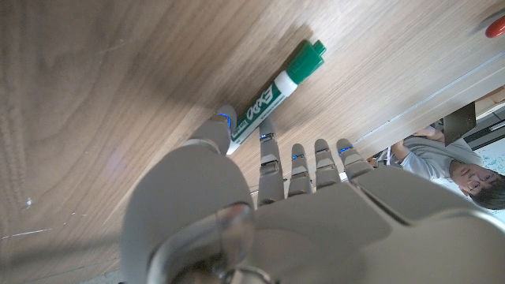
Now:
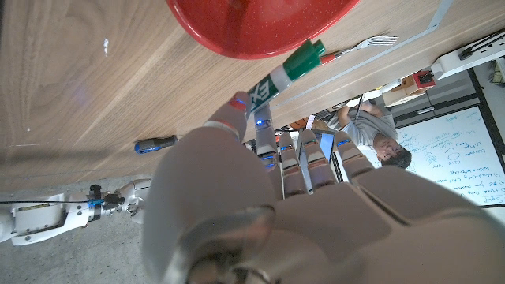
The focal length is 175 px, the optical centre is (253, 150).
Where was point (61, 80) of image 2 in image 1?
[94, 42]
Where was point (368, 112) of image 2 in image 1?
[429, 137]
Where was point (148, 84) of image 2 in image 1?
[264, 63]
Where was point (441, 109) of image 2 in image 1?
out of view
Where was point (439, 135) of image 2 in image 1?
out of view
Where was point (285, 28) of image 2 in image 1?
out of view
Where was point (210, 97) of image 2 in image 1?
[328, 105]
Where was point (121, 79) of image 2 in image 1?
[224, 42]
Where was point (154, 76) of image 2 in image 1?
[285, 36]
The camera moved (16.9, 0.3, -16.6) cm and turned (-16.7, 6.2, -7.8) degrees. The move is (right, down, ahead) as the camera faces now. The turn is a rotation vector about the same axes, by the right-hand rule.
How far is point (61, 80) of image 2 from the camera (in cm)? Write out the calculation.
Same point in image 1: (94, 42)
Lens distortion: small, but non-square pixels can throw off triangulation
Depth by eye ≈ 22.3 cm
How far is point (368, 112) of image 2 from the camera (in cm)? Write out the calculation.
Same point in image 1: (429, 137)
Lens distortion: small
With the camera's turn undone = (429, 137) rotated by (16.7, -6.2, 7.8) degrees = (404, 109)
Shift in x = 404 - 368 = 36 px
Pixels from centre = 404 - 253 = 151 px
Depth = (focal length × move right - pixels from centre × move ahead) / shift = (175 × 16.9 - 151 × (-16.6)) / 36 = (2957.5 - (-2506.6)) / 36 = 5464.1 / 36 = 151.8 cm
